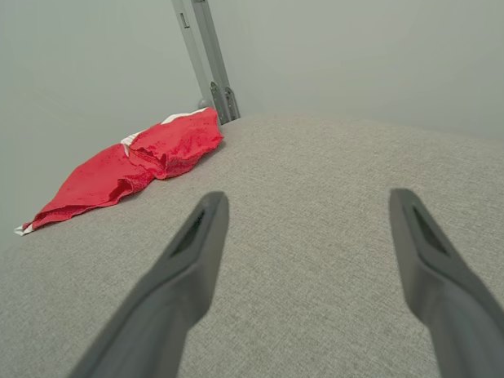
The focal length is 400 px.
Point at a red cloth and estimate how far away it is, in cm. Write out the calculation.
Position in the image: (186, 133)
Edges: (37, 213), (217, 125)
Span in pixels = sqrt((217 - 37)**2 + (213 - 125)**2) = 200 px
Real span ~ 23.0 cm
Distance from the camera = focal length * real span / span in pixels = 400 * 23.0 / 200 = 46.0 cm
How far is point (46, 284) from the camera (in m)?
0.35
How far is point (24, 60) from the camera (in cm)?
76.3
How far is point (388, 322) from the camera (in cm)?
23.8
